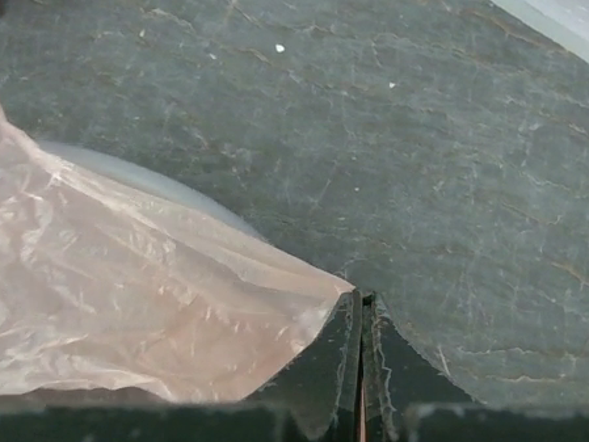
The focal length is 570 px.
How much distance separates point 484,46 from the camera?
485mm

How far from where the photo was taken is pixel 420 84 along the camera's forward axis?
475mm

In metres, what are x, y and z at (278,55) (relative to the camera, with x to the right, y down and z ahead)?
(-0.011, -0.137, 0.481)

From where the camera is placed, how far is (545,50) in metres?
0.485

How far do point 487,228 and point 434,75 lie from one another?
140 millimetres

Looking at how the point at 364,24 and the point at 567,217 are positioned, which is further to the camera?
the point at 364,24

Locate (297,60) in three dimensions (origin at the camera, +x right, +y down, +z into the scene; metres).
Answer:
(0.004, -0.133, 0.479)

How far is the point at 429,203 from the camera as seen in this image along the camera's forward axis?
0.450 m

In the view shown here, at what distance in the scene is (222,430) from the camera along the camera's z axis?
3.4 cm

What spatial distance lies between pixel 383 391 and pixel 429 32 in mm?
461

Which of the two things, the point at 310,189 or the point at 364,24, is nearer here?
the point at 310,189

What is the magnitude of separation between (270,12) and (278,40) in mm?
27

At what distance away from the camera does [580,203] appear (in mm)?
450

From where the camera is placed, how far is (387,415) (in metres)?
0.071

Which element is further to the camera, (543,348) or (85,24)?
(85,24)

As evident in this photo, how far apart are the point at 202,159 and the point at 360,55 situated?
0.158 metres

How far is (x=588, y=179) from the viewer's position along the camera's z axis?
456 millimetres

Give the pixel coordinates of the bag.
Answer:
[12,251]
